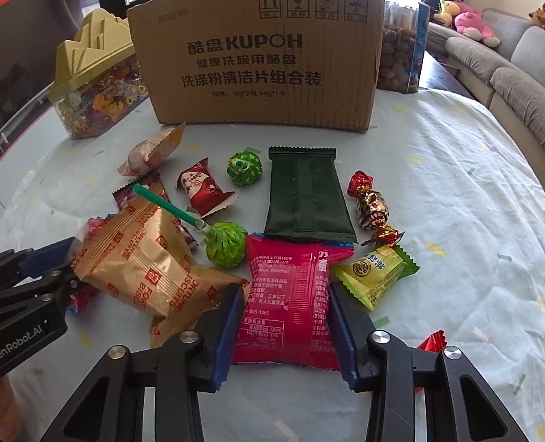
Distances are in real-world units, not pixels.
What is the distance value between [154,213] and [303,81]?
0.160 metres

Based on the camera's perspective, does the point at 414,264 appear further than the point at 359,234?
No

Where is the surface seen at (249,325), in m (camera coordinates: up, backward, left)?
(-0.041, -0.094, 0.009)

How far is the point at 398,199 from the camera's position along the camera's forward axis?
16.3 cm

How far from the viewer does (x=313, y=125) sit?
22.2 centimetres

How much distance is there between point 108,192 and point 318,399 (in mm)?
229

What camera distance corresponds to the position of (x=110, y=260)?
9.1cm

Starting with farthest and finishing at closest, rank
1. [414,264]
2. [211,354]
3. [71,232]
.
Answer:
[71,232] → [414,264] → [211,354]

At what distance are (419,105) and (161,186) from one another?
0.994 feet

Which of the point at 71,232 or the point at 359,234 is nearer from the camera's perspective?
the point at 359,234

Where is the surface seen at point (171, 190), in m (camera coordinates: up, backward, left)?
(0.024, -0.188, 0.080)

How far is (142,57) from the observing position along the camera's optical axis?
0.186 metres

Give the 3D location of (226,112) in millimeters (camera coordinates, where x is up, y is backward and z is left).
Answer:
(108, -230, 46)

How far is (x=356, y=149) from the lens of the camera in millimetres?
201

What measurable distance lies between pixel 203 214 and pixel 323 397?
0.126 metres

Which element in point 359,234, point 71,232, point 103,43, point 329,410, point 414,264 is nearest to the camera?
point 329,410

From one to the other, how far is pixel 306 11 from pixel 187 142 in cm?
16.2

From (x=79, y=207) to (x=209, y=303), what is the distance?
187mm

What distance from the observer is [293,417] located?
0.089 m

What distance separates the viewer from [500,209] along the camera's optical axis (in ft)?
0.482

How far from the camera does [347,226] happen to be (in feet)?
0.469

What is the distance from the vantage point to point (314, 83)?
0.611ft

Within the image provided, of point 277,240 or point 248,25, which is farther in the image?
point 248,25
